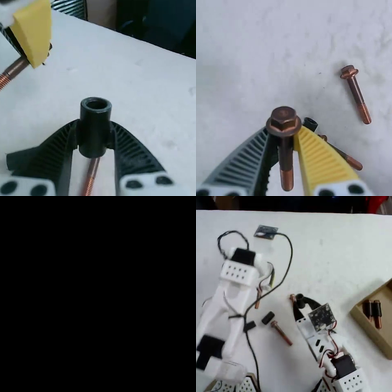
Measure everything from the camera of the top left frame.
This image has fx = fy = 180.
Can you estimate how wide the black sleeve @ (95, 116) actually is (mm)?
22
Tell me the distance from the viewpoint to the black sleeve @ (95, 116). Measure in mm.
119
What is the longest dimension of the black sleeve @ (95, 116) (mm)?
44
